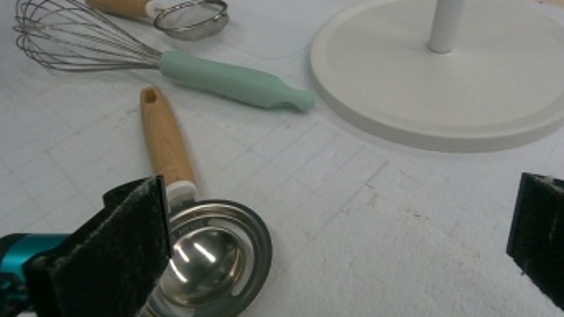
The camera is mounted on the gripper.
### Can you tell whether the pale green handle located at x=244, y=84 is broader than 1.2cm? (yes/no)
yes

### What's nearer the camera in this picture, the pale green handle located at x=244, y=84 or the wooden handle located at x=171, y=163?
Weighing the pale green handle located at x=244, y=84 against the wooden handle located at x=171, y=163 for camera distance, the nearer is the wooden handle.

### How far is the whisk located at x=71, y=40 from where the picture was taken? Answer in centimeters.
Measured from the camera, the whisk located at x=71, y=40 is 36.7cm away.

